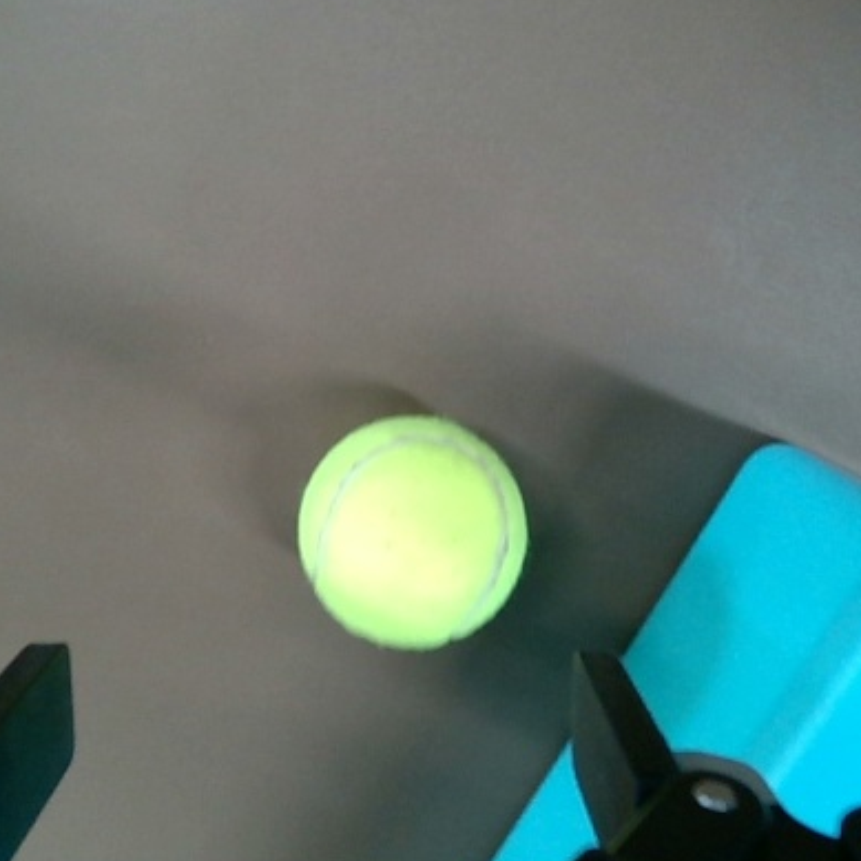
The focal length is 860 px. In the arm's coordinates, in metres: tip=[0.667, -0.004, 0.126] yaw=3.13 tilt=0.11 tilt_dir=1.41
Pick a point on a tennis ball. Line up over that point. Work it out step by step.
Tennis ball: pixel (412, 525)
Where the gripper would land: (347, 523)
Offset right in the picture ≈ 0.017 m
Offset up in the picture ≈ 0.000 m
Picture right, in the arm's axes = (cos(yaw), sin(yaw)) = (cos(3.13), sin(3.13)) = (-1.000, 0.012)
Picture up, in the arm's axes = (-sin(yaw), cos(yaw)) = (-0.012, -1.000)
Move = offset right × picture right + offset up × picture up = 0.017 × (-1.000, 0.012) + 0.000 × (-0.012, -1.000) = (-0.017, 0.000) m
Goal = tip + move = (0.667, -0.004) + (-0.017, 0.000) = (0.650, -0.004) m
Distance to move = √((-0.017)² + 0.000²) = 0.017 m
Lined up to begin with (within 0.02 m)? 0.017 < 0.02, so yes
